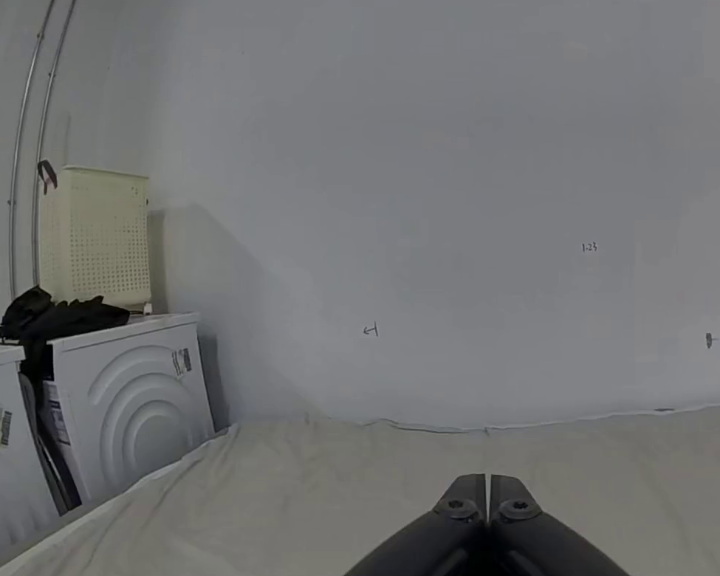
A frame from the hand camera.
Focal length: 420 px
Operator: How do the point at column 464, row 467 and the point at column 504, row 43 compare, which is closer to the camera? Reply in plain English.
Robot: Comparing the point at column 464, row 467 and the point at column 504, row 43, the smaller distance from the camera belongs to the point at column 464, row 467.
Operator: How far from the point at column 704, row 80 is the point at column 602, row 294? Reply in plain English.
Robot: A straight line from the point at column 602, row 294 to the point at column 704, row 80 would be 72.3 cm long.
Operator: Find the distance between the point at column 485, row 5 and the point at column 258, row 199. Reply in plain English.
Robot: The straight-line distance between the point at column 485, row 5 and the point at column 258, row 199 is 95.6 cm.
Operator: Who's farther from the camera here, the point at column 258, row 199 or the point at column 627, row 182? Reply in plain English.
Robot: Depth comparison of the point at column 258, row 199 and the point at column 627, row 182: the farther is the point at column 258, row 199.
Operator: Which is at less depth: the point at column 704, row 80 or the point at column 485, row 5? Reply in plain English.
Robot: The point at column 704, row 80 and the point at column 485, row 5 differ in depth, and the closer of them is the point at column 704, row 80.
Operator: Does the gap between the lens and the point at column 602, row 294 exceed 40 cm? Reply YES or NO.
Robot: YES
